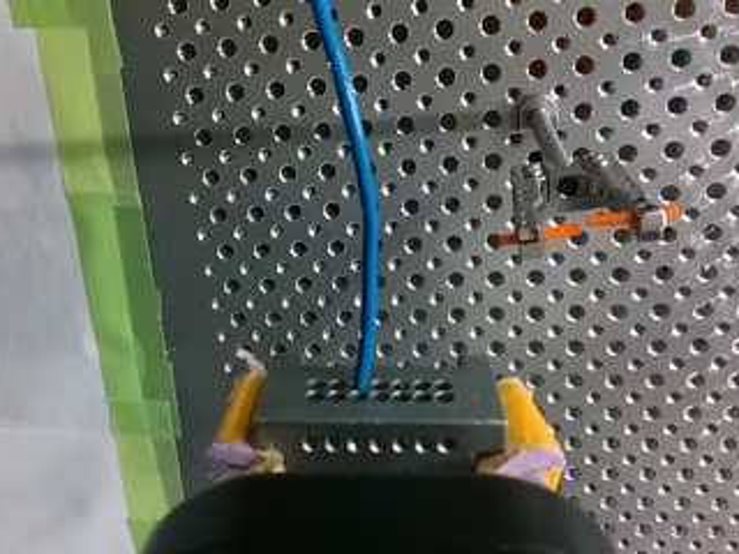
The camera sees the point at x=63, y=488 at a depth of 46 centimetres.
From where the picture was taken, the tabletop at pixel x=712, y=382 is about 36 centimetres away.
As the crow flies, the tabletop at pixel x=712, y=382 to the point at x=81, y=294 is 34 centimetres.
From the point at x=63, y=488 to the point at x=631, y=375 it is 36 centimetres.
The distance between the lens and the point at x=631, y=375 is 36 centimetres.
